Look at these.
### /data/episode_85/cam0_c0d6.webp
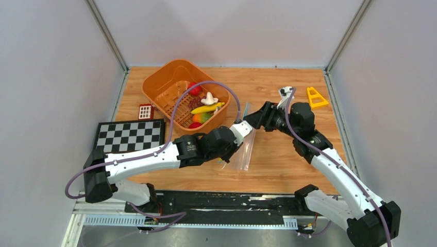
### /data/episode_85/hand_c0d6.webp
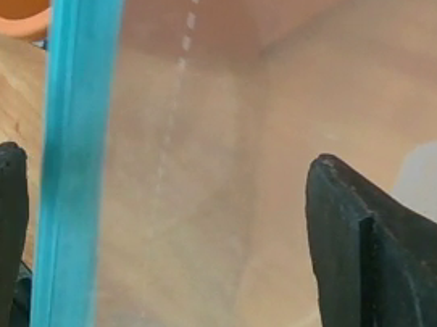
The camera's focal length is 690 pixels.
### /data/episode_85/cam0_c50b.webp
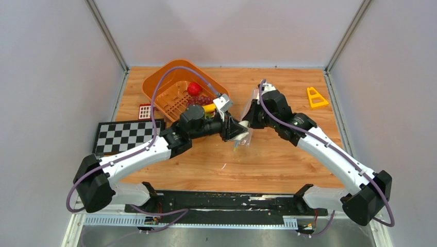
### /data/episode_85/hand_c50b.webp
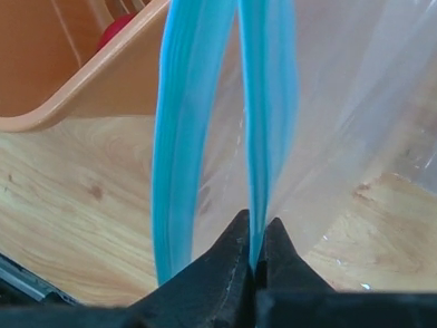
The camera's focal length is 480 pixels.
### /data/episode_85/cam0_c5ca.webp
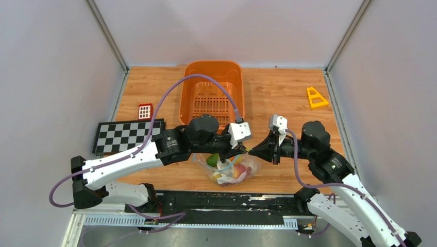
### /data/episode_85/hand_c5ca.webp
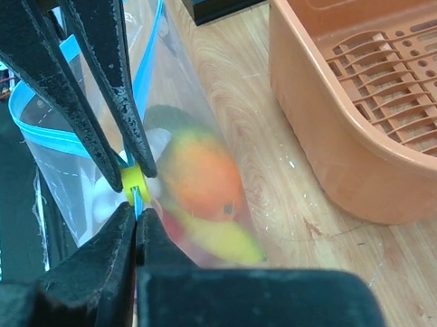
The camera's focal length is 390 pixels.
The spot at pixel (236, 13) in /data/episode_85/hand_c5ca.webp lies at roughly 556 mm from the camera.
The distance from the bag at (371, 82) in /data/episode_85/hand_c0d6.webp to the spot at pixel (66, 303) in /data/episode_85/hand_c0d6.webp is 252 mm.
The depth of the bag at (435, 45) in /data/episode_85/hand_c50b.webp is 307 mm.
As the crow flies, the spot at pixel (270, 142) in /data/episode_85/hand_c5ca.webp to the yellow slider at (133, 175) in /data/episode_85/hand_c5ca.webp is 335 mm.
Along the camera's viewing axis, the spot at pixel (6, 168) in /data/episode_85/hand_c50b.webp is 560 mm out.
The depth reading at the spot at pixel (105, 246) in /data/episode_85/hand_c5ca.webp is 99 mm.
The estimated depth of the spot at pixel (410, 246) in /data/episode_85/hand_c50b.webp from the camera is 322 mm.
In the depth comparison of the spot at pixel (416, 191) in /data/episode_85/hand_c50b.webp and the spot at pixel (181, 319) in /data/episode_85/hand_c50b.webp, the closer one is the spot at pixel (181, 319) in /data/episode_85/hand_c50b.webp.
